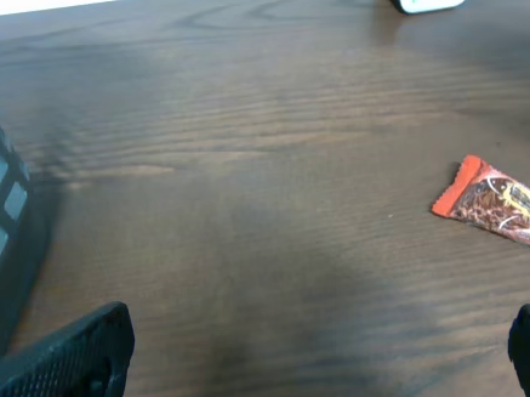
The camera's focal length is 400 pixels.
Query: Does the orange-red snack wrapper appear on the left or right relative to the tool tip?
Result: right
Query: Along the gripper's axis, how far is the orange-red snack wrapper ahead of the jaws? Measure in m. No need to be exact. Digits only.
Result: 0.15
